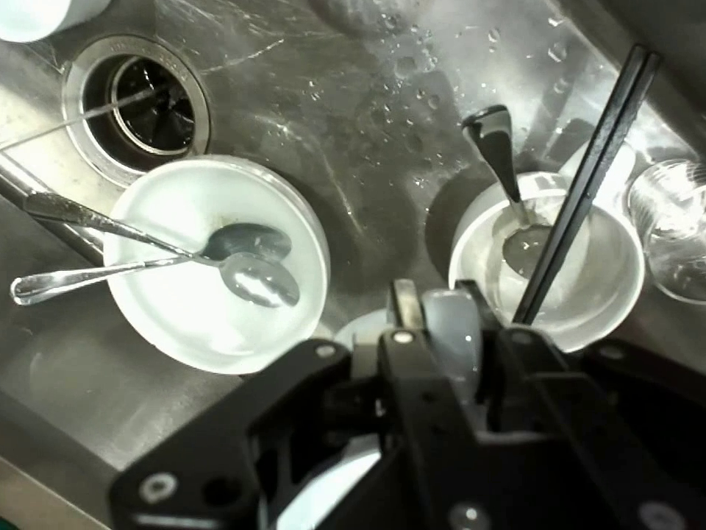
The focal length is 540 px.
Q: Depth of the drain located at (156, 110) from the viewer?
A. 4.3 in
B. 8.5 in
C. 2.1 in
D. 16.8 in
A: D.
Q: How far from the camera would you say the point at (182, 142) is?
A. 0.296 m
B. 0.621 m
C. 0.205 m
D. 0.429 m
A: D.
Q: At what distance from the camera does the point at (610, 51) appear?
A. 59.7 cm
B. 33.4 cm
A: B.
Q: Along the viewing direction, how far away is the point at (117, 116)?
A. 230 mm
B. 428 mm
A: B.
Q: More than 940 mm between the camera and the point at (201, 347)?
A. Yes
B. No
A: B.
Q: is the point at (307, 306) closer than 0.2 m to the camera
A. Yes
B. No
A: B.
